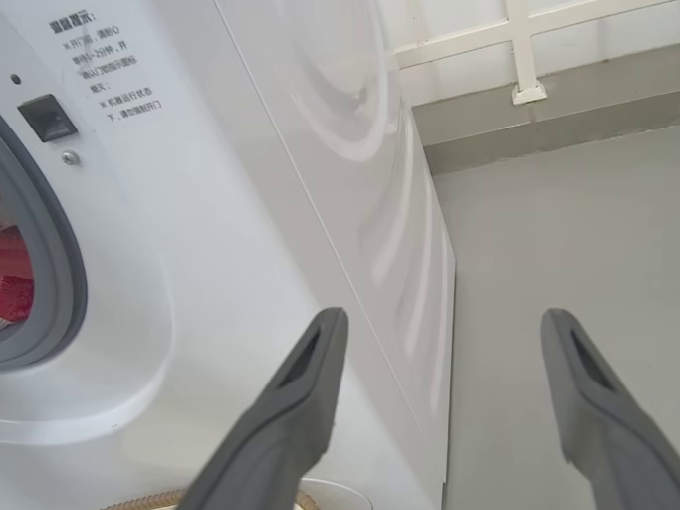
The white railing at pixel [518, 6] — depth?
84.9 cm
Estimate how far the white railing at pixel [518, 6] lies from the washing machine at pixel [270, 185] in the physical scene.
80.6 cm
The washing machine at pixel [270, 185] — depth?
26.9 cm
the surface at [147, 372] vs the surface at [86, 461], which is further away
the surface at [86, 461]
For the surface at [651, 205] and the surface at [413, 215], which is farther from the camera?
the surface at [651, 205]
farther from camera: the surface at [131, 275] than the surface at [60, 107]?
yep
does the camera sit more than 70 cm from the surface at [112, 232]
nope
